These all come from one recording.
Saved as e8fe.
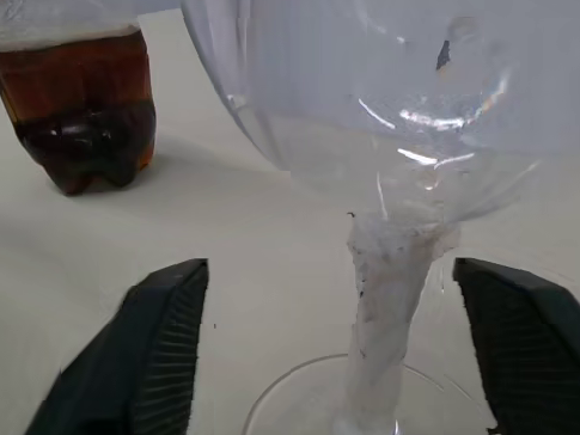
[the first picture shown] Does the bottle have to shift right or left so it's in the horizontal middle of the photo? right
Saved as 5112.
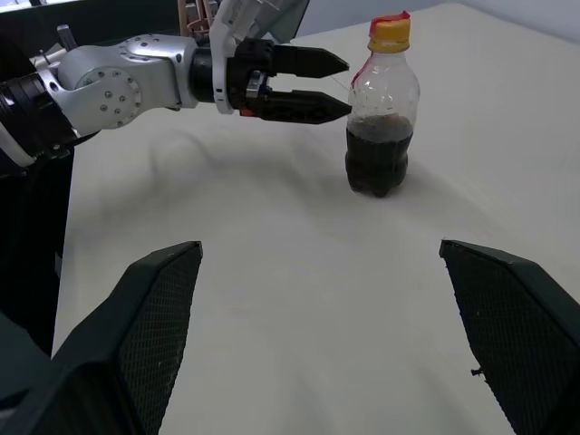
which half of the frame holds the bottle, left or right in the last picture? right
